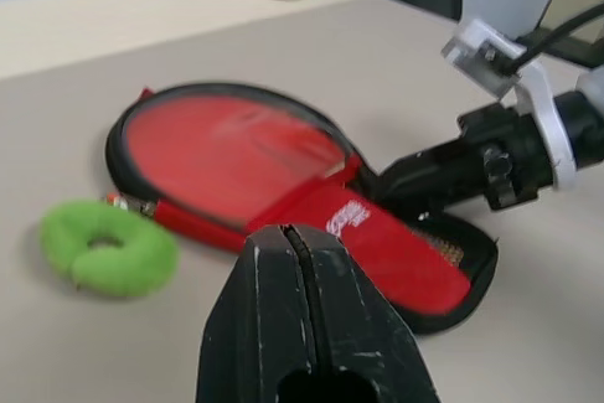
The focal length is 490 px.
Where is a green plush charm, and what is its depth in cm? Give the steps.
Position in the image: (101, 246)
Opposite edges: (40, 232), (176, 265)
Size in pixels = √((176 − 40)² + (265 − 232)²) = 140 px
Physical size ≈ 7.5 cm
Depth = focal length × physical size ÷ size in pixels = 490 × 7.5 ÷ 140 = 26.2 cm
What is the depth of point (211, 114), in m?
0.40
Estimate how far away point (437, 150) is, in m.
0.32
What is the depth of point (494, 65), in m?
0.29
